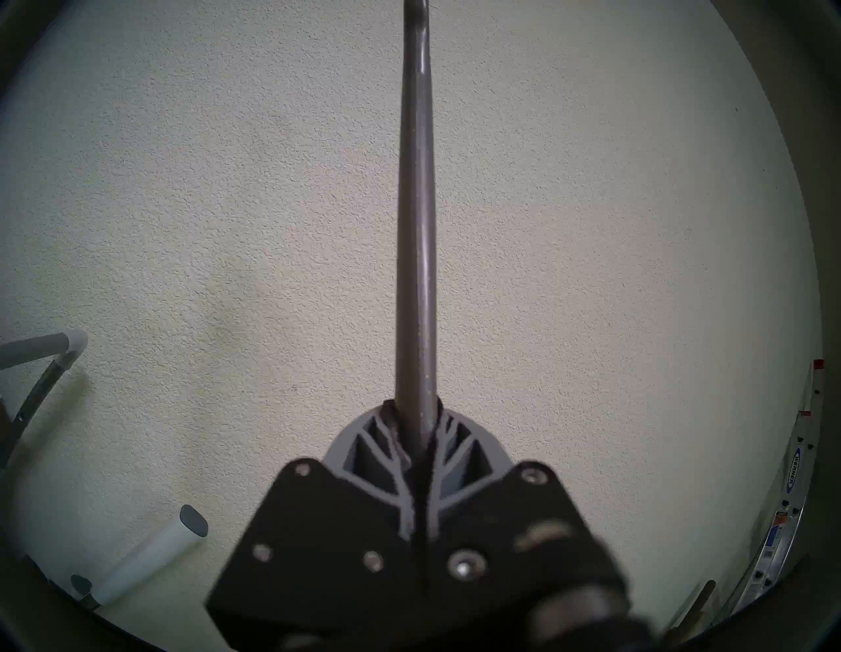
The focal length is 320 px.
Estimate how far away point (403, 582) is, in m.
0.05
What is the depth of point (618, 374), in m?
0.41
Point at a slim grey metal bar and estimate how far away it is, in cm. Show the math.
Position in the image: (414, 227)
Opposite edges: (397, 228), (435, 228)
Apparent span = 435 - 397 = 38 px
Physical span ≈ 1.4 cm
Distance = focal length × physical span / apparent span = 320 × 1.4 / 38 = 11.8 cm
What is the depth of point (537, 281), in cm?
36.3
